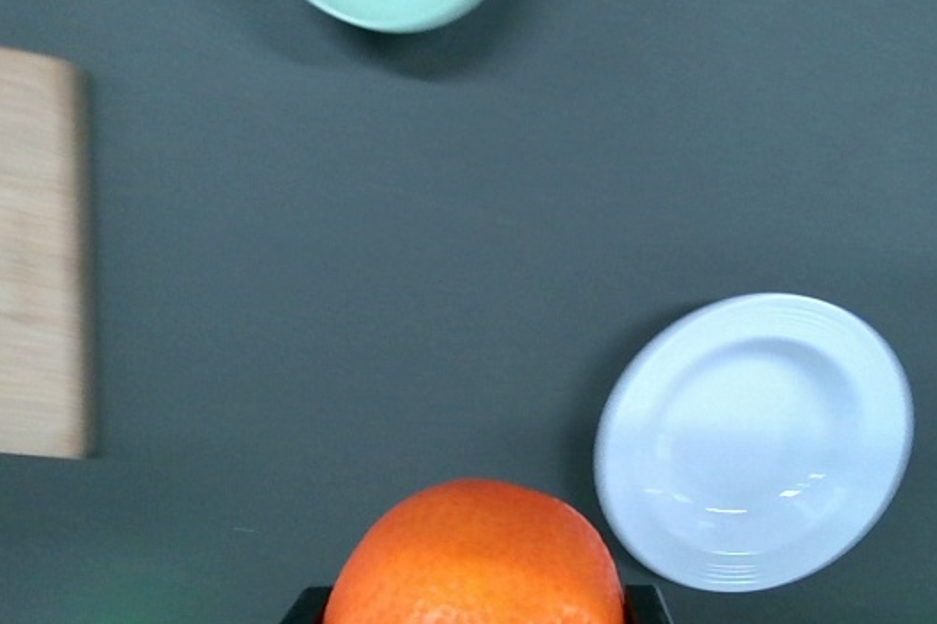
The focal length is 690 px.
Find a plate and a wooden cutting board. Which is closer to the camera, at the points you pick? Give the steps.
Plate: at (756, 431), depth ≈ 50.1 cm
Wooden cutting board: at (20, 256), depth ≈ 39.9 cm
Compare the depths: 39.9 < 50.1
Closer: wooden cutting board
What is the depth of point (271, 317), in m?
0.441
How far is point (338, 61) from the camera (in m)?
0.401
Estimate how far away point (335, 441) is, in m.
0.470
